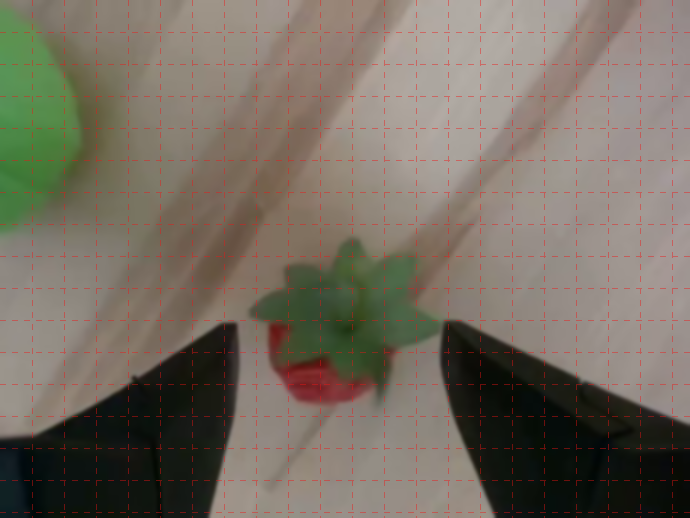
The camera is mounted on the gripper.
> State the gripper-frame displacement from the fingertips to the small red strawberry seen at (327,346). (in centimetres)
Left 0.2 cm, down 0.9 cm, forward 1.2 cm.
